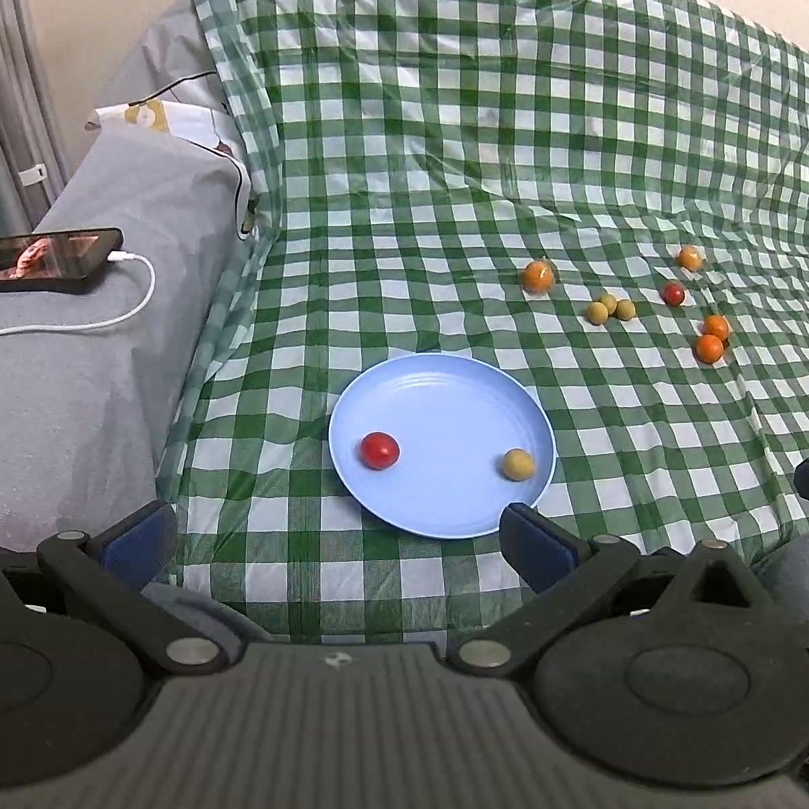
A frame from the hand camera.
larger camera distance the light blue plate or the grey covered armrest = The light blue plate.
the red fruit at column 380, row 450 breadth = 3.3 centimeters.
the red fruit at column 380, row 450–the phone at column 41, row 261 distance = 32.3 centimeters.
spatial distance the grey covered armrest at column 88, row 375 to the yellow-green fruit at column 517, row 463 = 33.6 centimeters.
